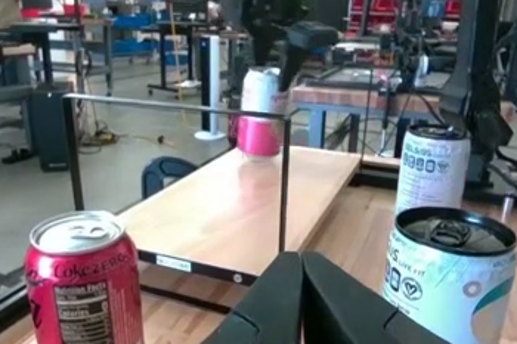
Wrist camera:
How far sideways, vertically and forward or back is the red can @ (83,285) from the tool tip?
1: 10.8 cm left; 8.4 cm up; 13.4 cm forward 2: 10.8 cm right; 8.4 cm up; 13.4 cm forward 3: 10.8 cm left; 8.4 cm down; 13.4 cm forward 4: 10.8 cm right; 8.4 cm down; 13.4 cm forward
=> 3
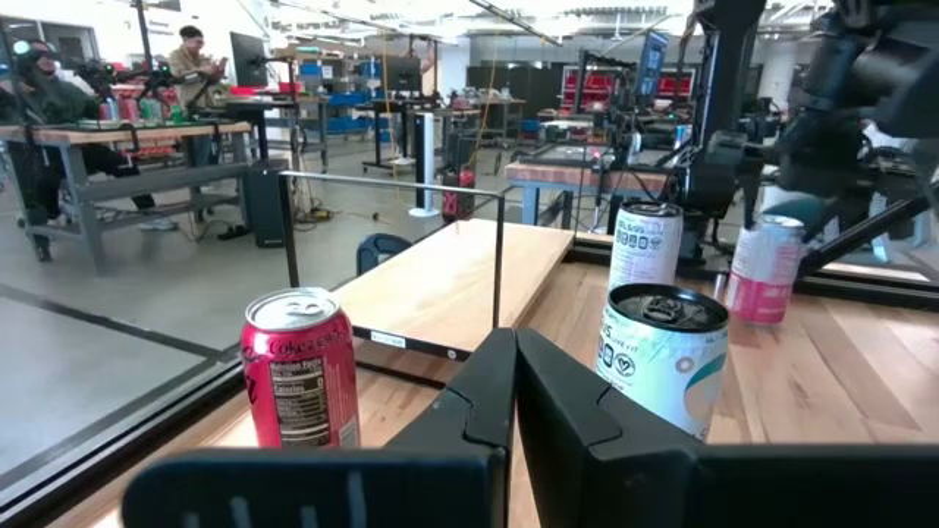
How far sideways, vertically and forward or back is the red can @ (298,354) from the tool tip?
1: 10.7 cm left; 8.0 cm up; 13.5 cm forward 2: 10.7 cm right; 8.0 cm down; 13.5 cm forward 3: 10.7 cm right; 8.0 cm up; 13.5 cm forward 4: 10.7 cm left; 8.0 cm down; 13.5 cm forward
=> 4
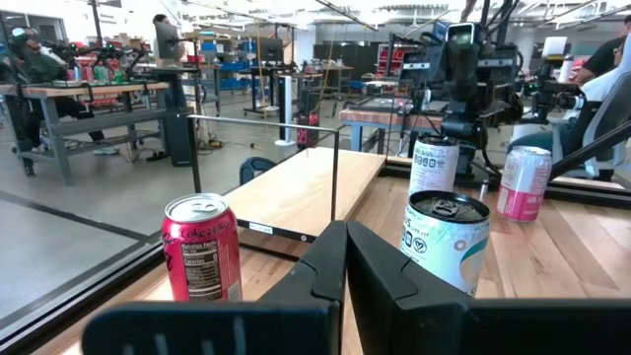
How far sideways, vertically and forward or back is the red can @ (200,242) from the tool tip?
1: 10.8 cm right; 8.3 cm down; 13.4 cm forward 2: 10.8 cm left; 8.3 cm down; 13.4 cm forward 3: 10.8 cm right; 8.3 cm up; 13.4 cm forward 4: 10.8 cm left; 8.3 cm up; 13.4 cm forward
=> 2
